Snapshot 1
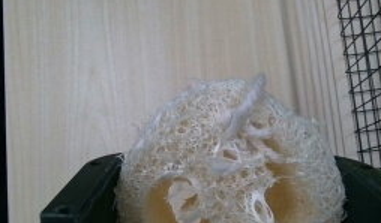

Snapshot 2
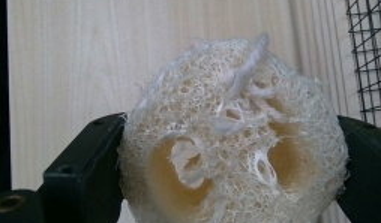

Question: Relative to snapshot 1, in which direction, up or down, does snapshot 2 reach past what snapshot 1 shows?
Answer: Down.

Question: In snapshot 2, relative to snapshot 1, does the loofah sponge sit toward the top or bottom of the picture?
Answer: Top.

